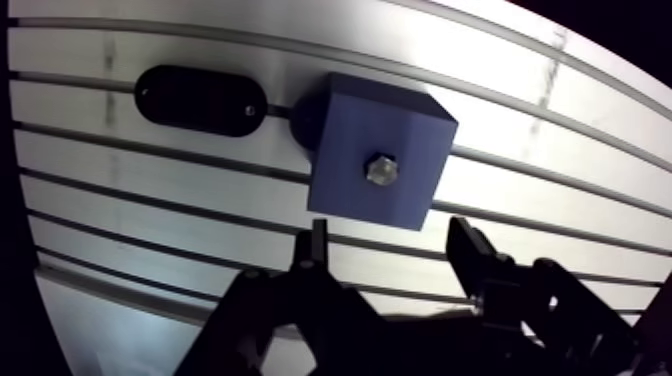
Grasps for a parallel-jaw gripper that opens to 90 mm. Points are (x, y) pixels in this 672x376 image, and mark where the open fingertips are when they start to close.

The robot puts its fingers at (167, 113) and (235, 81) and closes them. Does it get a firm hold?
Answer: No

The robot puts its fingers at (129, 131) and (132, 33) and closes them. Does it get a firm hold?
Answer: No

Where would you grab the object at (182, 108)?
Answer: [[199, 58], [201, 136]]

